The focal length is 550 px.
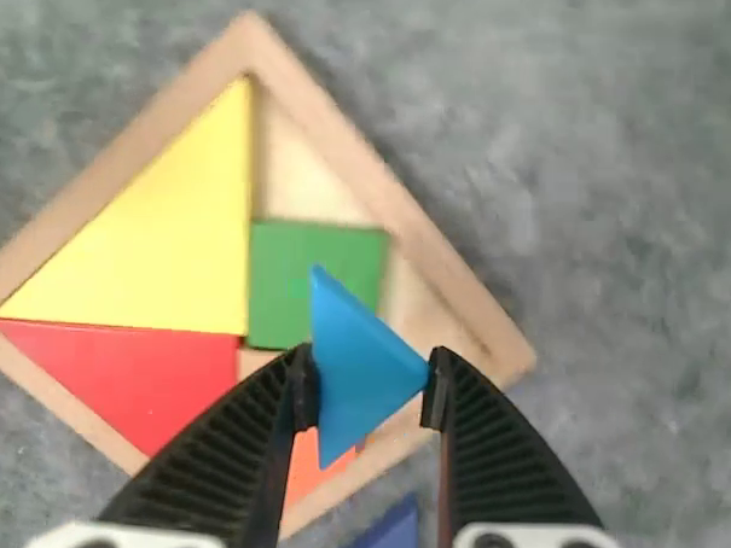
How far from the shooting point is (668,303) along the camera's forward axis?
0.172m

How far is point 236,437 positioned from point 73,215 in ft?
0.291

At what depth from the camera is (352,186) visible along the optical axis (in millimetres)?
147

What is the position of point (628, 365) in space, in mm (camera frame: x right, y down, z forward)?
(85, 29, 179)

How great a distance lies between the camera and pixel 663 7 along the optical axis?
0.471 feet

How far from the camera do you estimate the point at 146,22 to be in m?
0.139

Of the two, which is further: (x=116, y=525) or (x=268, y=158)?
(x=268, y=158)

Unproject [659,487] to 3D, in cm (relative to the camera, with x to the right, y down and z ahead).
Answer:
(10.3, 7.5, 19.5)

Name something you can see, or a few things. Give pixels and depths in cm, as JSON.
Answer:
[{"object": "light blue triangle", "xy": [359, 365], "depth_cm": 11.3}, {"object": "green square", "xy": [299, 285], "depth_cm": 15.3}, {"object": "tray", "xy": [462, 292], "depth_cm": 15.9}]

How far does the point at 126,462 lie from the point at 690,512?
196mm

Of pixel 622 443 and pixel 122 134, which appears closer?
pixel 122 134

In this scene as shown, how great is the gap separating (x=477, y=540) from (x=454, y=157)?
0.105 m

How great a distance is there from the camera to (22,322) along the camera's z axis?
0.506 feet

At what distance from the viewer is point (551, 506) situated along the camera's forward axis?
8.2 cm

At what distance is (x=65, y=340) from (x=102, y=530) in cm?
9.8

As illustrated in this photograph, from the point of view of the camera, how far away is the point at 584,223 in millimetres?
161

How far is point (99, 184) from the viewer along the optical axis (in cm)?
14.5

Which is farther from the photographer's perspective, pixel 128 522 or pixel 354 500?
pixel 354 500
